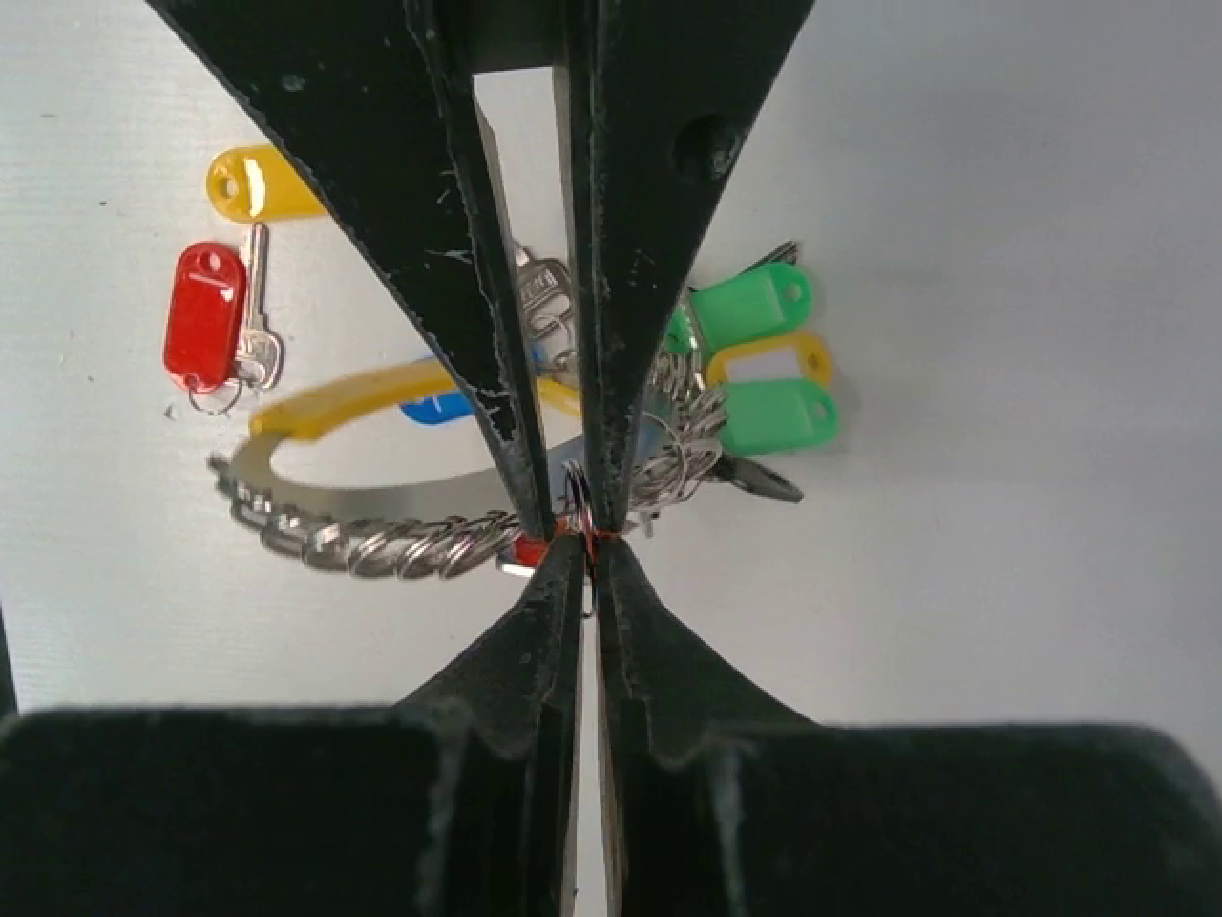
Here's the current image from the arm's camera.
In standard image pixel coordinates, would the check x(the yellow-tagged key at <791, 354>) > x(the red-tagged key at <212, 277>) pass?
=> yes
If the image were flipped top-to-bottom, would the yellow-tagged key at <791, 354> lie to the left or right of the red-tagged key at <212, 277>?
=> right
